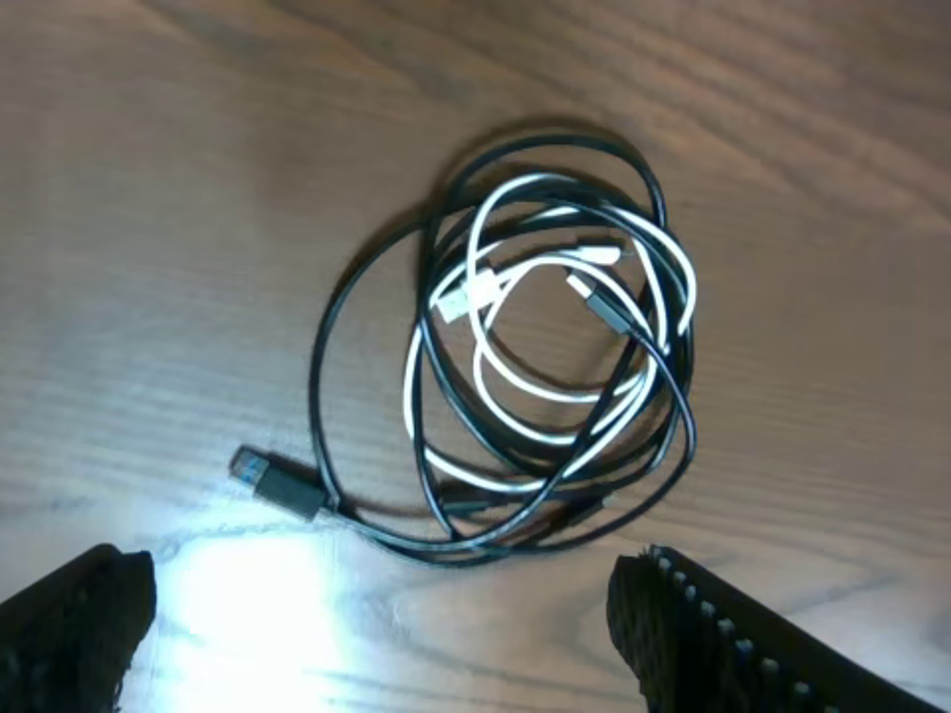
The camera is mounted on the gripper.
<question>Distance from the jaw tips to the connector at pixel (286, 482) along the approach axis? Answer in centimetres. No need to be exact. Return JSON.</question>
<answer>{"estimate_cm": 15}</answer>
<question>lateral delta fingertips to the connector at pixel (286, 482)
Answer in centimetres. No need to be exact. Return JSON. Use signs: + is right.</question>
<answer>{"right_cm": -4}</answer>
